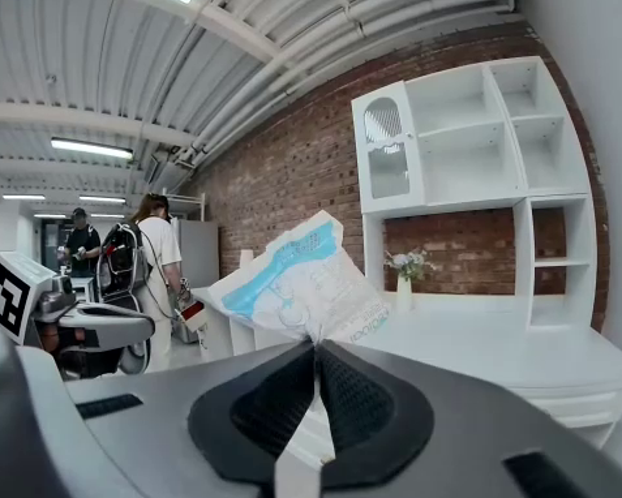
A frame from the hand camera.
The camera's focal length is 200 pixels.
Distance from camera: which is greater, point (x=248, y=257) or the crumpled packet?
point (x=248, y=257)

